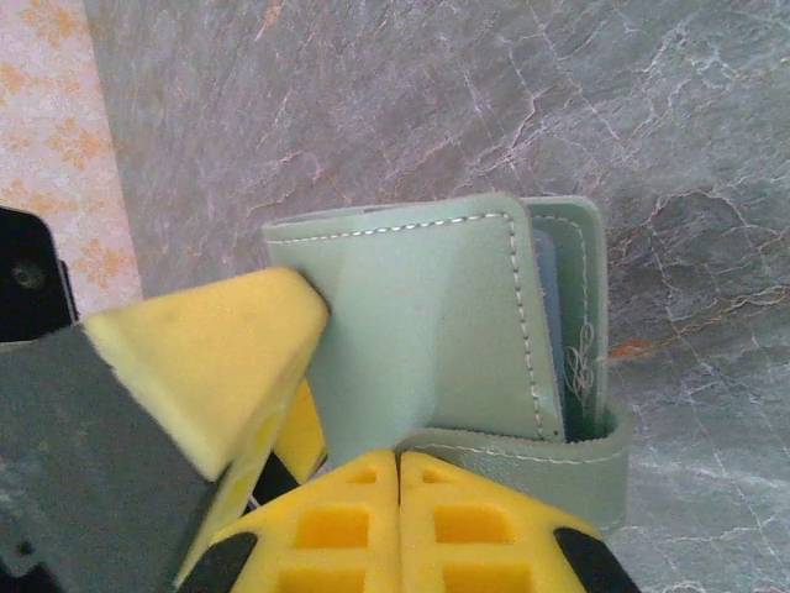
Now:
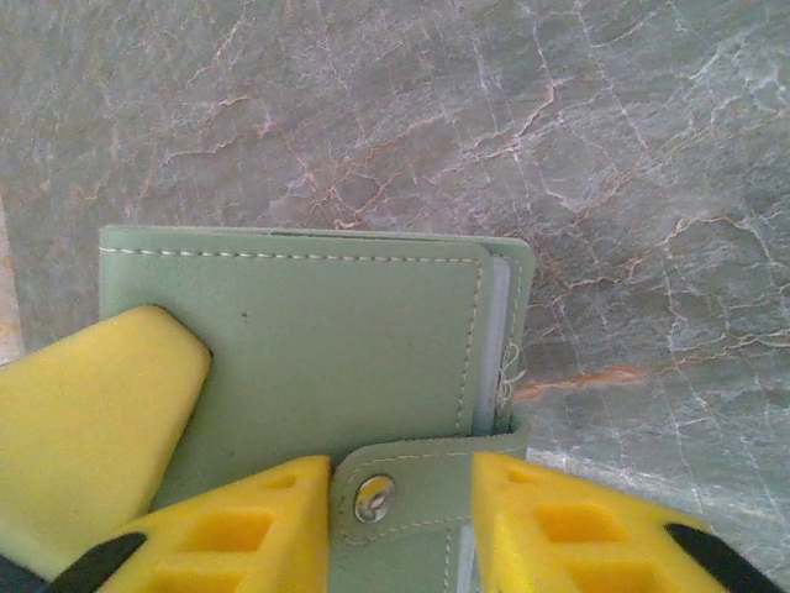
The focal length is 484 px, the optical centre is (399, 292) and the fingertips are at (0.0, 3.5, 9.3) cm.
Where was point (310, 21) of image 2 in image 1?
[339, 81]
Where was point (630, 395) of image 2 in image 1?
[642, 369]
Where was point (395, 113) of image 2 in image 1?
[412, 145]
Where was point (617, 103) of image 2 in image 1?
[587, 104]
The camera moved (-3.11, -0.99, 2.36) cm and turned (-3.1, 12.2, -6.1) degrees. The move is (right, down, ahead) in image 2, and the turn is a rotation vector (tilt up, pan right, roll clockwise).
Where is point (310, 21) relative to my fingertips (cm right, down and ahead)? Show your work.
Match in image 1: (339, 81)
Lens distortion: small
With the camera's turn undone = (339, 81) rotated by (3.1, -12.2, 6.1) degrees = (253, 27)
Shift in x = 253 - 310 = -57 px
Pixels from centre = 253 - 399 = -146 px
Depth = (focal length × move right - pixels from centre × move ahead) / shift = (484 × (-3.11) - (-146) × 2.36) / (-57) = (-1505.24 - (-344.56)) / (-57) = -1160.68 / (-57) = 20.4 cm
Right of the camera = (x - centre x) × depth / focal length = (310 - 399) × 20.4 / 484 = -3.8 cm
Down from the camera = (y - centre y) × depth / focal length = (21 - 292) × 20.4 / 484 = -11.4 cm
From the fingertips = (right, down, depth) - fingertips = (-3.8, -11.4, 20.4) - (0.0, 3.5, 9.3) = (-3.8, -14.9, 11.1) cm
Would closing now pinch that exact spot? no
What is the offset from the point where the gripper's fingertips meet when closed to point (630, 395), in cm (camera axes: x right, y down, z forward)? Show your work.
Match in image 1: (642, 369)
Lens distortion: small
With the camera's turn undone = (642, 369) rotated by (3.1, -12.2, 6.1) degrees = (515, 356)
Shift in x = 515 - 630 = -115 px
Pixels from centre = 515 - 399 = 116 px
Depth = (focal length × move right - pixels from centre × move ahead) / shift = (484 × (-3.11) - 116 × 2.36) / (-115) = (-1505.24 - 273.76) / (-115) = -1779 / (-115) = 15.5 cm
Right of the camera = (x - centre x) × depth / focal length = (630 - 399) × 15.5 / 484 = 7.4 cm
Down from the camera = (y - centre y) × depth / focal length = (395 - 292) × 15.5 / 484 = 3.3 cm
From the fingertips = (right, down, depth) - fingertips = (7.4, 3.3, 15.5) - (0.0, 3.5, 9.3) = (7.4, -0.2, 6.2) cm
Would closing now pinch that exact spot? no
